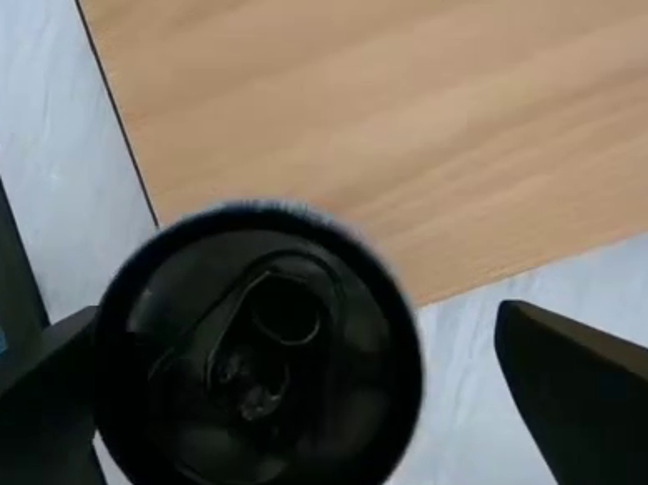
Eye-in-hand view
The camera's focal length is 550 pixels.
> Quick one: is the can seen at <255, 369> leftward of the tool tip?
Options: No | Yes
Yes
